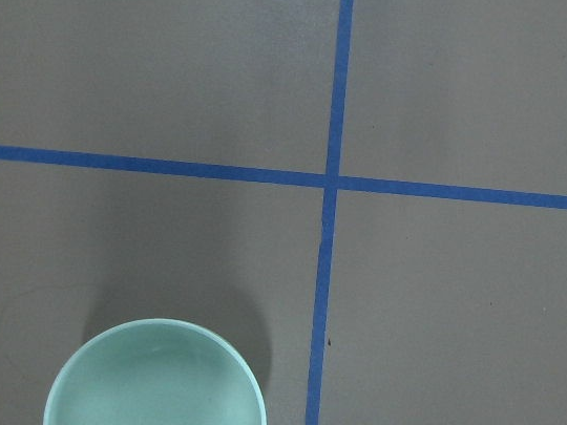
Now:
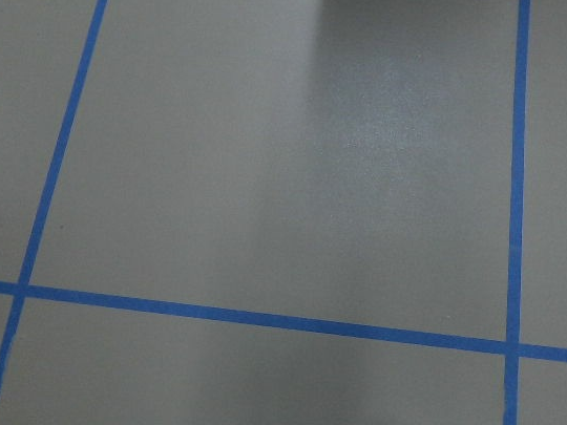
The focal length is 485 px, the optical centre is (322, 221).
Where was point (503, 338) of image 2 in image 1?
[323, 170]
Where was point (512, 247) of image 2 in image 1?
[337, 75]
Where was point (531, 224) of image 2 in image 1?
[358, 50]
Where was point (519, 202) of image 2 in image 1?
[347, 25]
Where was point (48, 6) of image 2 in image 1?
out of view
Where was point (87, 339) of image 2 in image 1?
out of view
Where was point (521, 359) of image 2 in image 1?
[339, 191]
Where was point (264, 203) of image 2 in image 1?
[57, 26]
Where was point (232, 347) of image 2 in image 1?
[33, 190]
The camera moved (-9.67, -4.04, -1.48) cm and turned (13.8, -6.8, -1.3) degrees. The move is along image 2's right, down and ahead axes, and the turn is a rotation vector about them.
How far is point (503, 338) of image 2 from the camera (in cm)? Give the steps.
Same point in image 1: (323, 170)
Lens distortion: small
Without the rotation = (323, 170) rotated by (-13.8, 6.8, 1.3) degrees = (381, 288)
Parallax in x = 381 − 503 = -122 px
Pixels from centre = 381 − 322 = 59 px
Depth = (focal length × move right − pixels from centre × move ahead) / parallax = (485 × (-9.67) − 59 × (-1.48)) / (-122) = (-4689.95 − (-87.32)) / (-122) = -4602.63 / (-122) = 37.7 cm
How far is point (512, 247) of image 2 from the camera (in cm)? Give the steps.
Same point in image 1: (337, 75)
Lens distortion: small
Without the rotation = (337, 75) rotated by (-13.8, 6.8, 1.3) degrees = (395, 196)
Parallax in x = 395 − 512 = -117 px
Pixels from centre = 395 − 322 = 73 px
Depth = (focal length × move right − pixels from centre × move ahead) / parallax = (485 × (-9.67) − 73 × (-1.48)) / (-117) = (-4689.95 − (-108.04)) / (-117) = -4581.91 / (-117) = 39.2 cm
